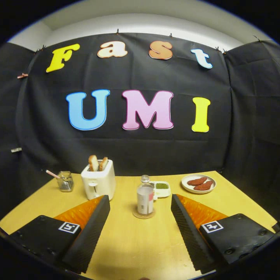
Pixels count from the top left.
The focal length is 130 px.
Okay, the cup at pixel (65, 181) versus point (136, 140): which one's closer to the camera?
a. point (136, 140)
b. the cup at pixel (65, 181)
b

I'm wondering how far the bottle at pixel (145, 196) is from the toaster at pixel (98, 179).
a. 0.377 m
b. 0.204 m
b

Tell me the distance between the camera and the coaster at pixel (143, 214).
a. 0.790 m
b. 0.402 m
b

